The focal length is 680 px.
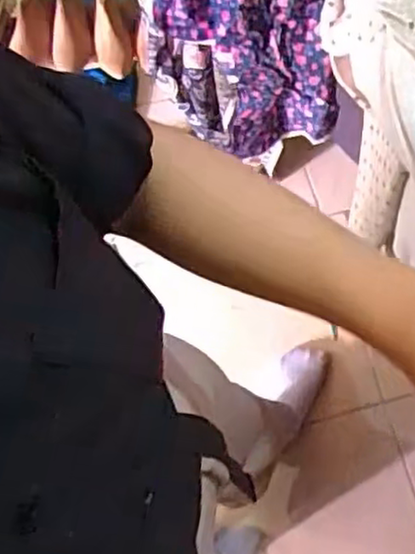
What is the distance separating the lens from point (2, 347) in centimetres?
25.6

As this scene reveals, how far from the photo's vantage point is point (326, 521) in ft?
4.126

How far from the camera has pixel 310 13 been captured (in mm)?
733

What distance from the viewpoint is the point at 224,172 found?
390mm

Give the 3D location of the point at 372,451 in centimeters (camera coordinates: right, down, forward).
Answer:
(30.7, 31.7, 128.1)

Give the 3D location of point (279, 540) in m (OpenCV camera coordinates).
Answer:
(0.131, 0.459, 1.263)

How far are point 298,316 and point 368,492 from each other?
0.352m

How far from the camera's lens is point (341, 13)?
2.051 feet

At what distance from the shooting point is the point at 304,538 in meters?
1.257

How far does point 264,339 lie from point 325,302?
1044mm

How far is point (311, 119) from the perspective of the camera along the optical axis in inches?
35.35

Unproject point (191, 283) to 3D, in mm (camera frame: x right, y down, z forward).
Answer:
(-30, 10, 1477)

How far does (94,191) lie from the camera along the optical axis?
1.209 ft

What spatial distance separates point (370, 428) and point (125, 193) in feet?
3.398

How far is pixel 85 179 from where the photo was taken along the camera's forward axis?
1.197 feet
